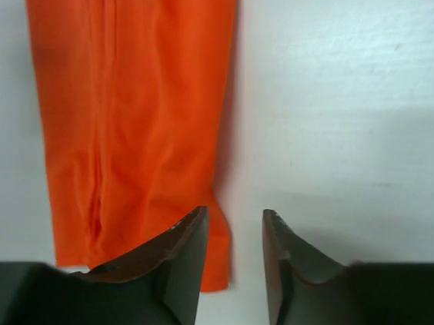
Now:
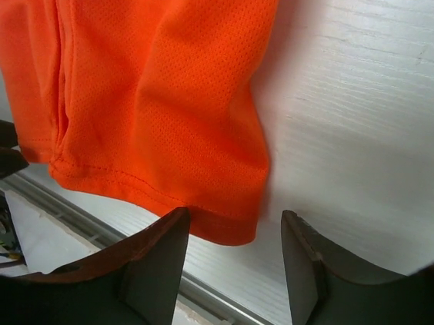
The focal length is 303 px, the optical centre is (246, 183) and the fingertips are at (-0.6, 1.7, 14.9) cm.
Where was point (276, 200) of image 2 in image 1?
[238, 271]
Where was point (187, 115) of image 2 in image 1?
[177, 213]
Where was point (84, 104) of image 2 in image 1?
[113, 215]
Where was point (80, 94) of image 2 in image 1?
[111, 209]
